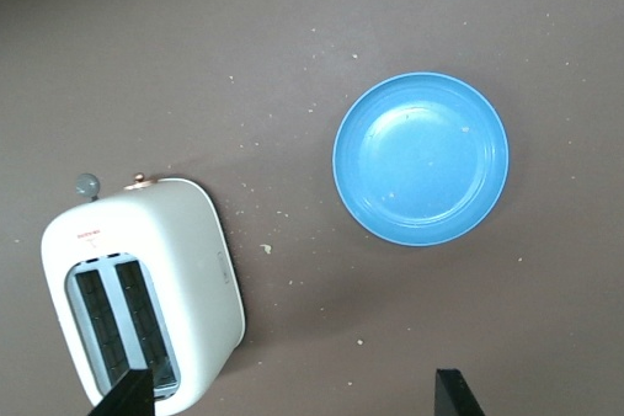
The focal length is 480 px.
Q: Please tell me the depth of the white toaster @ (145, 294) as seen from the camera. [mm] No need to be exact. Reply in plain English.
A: It's roughly 485 mm from the lens.
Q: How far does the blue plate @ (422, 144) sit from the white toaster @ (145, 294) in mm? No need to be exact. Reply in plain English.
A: I get 346 mm.
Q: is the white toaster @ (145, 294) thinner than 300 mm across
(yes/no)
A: yes
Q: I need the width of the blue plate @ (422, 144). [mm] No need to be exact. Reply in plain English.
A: About 199 mm.
